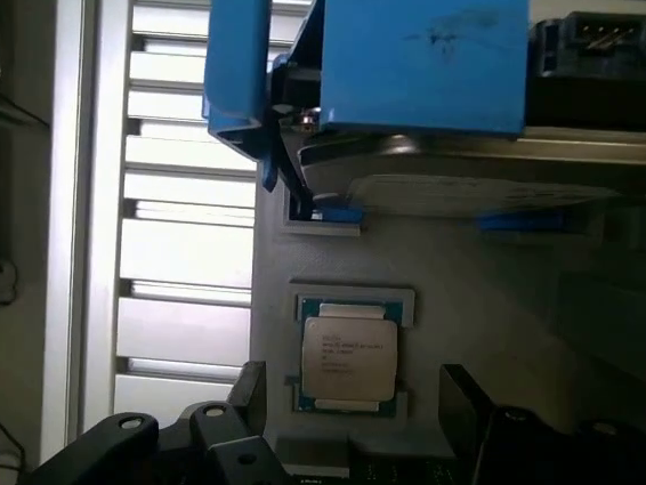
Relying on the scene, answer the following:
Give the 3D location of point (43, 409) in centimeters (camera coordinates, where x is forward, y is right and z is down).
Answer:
(22.2, -14.1, 8.5)

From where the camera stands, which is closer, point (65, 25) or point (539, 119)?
point (539, 119)

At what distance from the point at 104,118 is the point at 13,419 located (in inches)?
46.99

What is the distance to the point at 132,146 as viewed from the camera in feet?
0.72

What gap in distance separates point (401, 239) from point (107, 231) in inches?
5.65

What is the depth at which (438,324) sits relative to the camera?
0.700 feet

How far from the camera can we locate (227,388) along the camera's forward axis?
8.75 inches

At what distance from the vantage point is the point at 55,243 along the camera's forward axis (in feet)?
0.71

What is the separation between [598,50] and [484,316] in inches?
6.60

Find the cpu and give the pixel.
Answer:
(349,355)

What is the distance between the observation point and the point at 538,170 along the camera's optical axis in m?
0.08

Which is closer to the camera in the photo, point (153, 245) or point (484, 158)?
point (484, 158)

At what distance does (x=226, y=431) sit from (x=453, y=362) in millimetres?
149

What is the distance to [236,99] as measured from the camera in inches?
2.09

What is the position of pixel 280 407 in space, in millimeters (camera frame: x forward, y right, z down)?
(213, -20, 79)

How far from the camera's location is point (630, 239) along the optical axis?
0.21 metres

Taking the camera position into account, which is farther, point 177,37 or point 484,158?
point 177,37

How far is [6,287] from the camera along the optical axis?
102.4 cm
